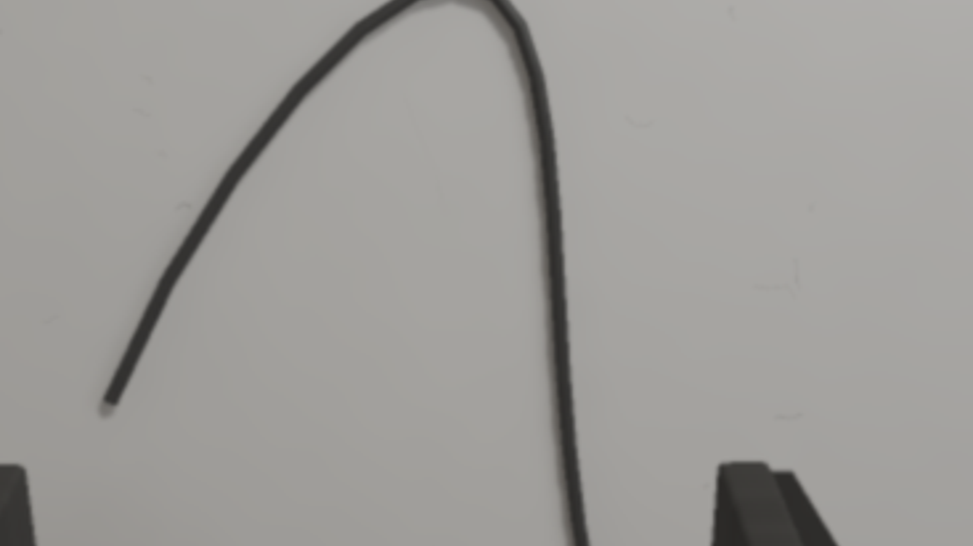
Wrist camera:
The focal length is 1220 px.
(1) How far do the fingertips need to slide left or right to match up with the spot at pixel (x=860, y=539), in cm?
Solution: right by 10.0cm
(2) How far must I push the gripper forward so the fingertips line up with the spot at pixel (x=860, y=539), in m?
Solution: 0.102m
